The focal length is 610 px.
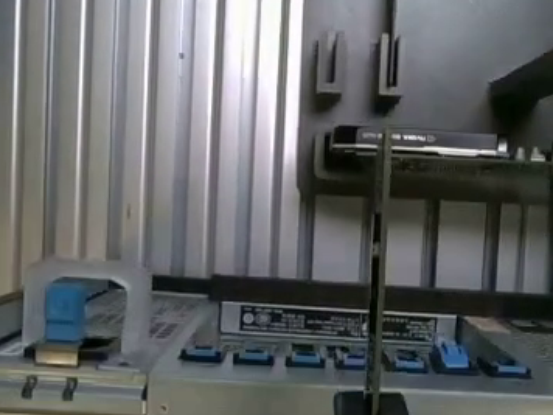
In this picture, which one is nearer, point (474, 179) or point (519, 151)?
point (519, 151)

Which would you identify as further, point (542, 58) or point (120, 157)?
point (120, 157)

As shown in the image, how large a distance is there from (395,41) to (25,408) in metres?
0.272

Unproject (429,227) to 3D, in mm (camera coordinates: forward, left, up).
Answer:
(383, -97, -13)

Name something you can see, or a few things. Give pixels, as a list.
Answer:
- ram (375,258)

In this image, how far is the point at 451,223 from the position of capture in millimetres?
382

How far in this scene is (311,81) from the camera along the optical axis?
0.378 meters

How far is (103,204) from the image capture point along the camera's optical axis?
38.4cm

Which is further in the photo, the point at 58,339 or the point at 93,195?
the point at 93,195

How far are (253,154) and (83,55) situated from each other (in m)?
0.120

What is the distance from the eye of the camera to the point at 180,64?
0.383m

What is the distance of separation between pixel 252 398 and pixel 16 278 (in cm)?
22.8

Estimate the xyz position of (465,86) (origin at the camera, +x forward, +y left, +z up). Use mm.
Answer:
(371, -116, 74)

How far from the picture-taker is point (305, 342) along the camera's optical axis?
1.201 feet

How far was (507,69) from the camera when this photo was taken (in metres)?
0.370

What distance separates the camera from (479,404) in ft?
0.698

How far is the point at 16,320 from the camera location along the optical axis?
10.10 inches

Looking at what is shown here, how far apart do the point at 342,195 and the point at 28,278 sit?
194 mm
